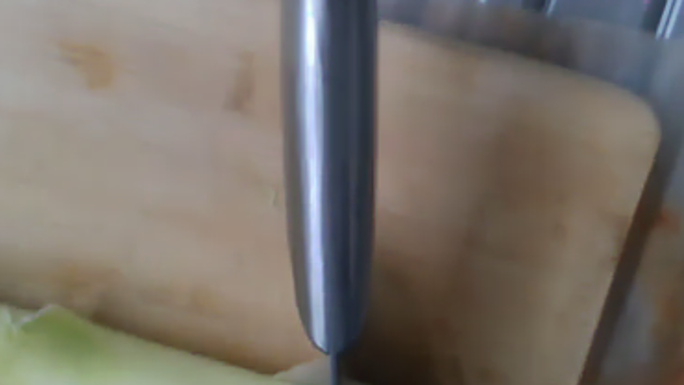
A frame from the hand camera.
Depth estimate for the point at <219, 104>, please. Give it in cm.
approx. 26.2 centimeters
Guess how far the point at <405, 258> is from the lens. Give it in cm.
approx. 27.3 centimeters
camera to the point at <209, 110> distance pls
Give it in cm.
approx. 26.3 centimeters
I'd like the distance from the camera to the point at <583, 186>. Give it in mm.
approx. 268 millimeters
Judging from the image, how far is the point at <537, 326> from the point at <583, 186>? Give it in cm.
approx. 4.9 centimeters
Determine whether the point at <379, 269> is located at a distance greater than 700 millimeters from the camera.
no
